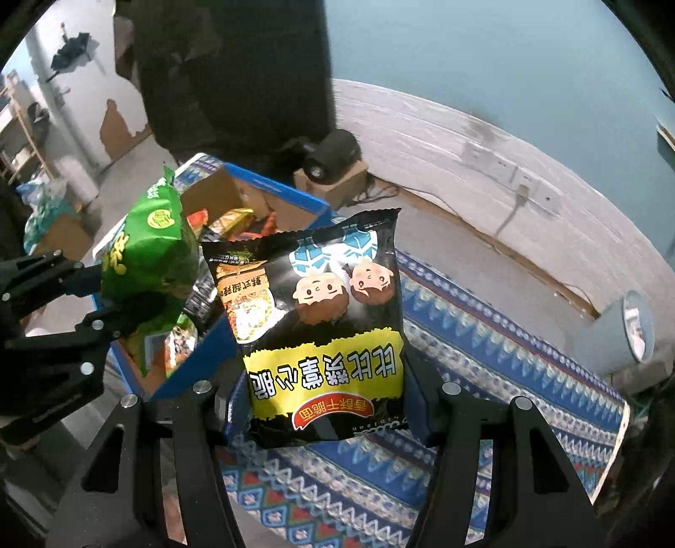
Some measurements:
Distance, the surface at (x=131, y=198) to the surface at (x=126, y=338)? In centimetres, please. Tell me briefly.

roughly 165.6 centimetres

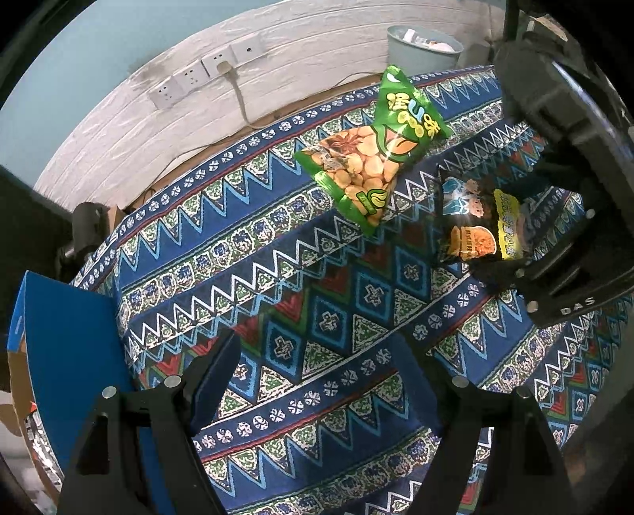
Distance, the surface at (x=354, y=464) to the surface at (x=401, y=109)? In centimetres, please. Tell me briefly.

roughly 24.8 centimetres

